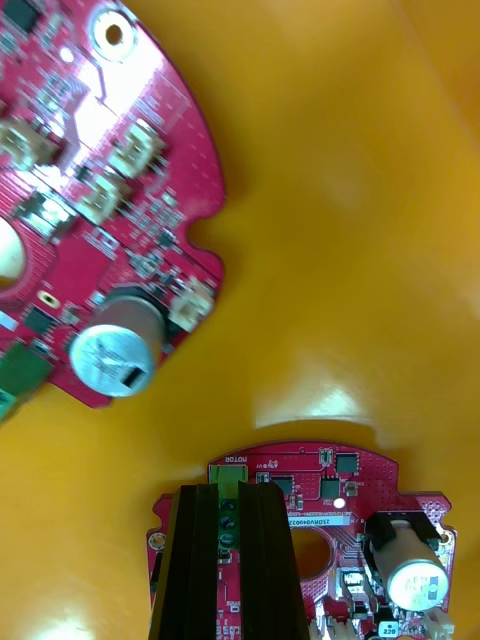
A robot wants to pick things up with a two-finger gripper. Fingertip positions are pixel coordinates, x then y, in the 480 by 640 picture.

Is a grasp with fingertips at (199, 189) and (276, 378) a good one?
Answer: No

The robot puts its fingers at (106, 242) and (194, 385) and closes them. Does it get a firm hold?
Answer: Yes

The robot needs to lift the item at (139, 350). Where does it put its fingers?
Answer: [[42, 363], [277, 272]]

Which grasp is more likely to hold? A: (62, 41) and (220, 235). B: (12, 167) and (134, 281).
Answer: A

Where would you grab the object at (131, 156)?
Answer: [[73, 79], [191, 233]]

